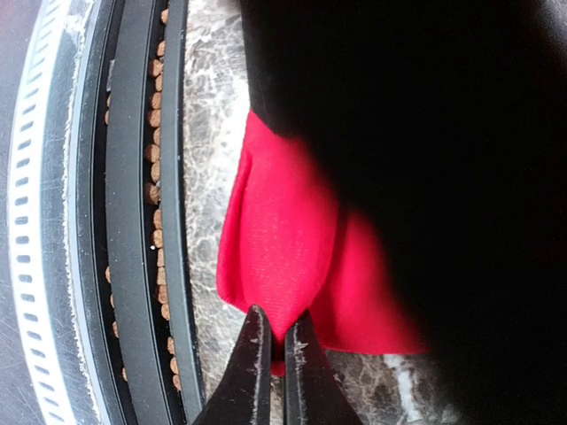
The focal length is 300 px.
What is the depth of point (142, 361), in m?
0.11
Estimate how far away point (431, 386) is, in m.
0.09
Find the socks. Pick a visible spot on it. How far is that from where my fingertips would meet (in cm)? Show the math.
Where the fingertips would meet: pixel (278, 321), depth ~ 8.1 cm
Socks: pixel (283, 230), depth ~ 7.7 cm
Ahead = object depth - fingertip depth = 7.7 - 8.1 = -0.4 cm
Right of the fingertips ~ 0.1 cm
Down from the fingertips ~ -2.6 cm
Total distance = sqrt(ahead**2 + right**2 + down**2) = sqrt((-0.4)**2 + 0.1**2 + (-2.6)**2) = 2.6 cm
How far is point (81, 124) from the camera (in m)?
0.12
